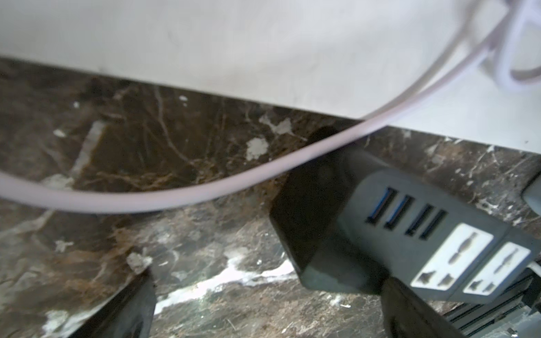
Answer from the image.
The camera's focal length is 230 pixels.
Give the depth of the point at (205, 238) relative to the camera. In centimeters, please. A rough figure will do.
10 cm
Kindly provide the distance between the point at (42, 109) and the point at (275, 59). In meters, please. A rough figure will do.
0.06 m
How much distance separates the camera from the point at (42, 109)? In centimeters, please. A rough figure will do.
6 cm
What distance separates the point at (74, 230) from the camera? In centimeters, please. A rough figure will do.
8 cm
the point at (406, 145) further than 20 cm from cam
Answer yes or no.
no
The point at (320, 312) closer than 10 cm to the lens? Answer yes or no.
no
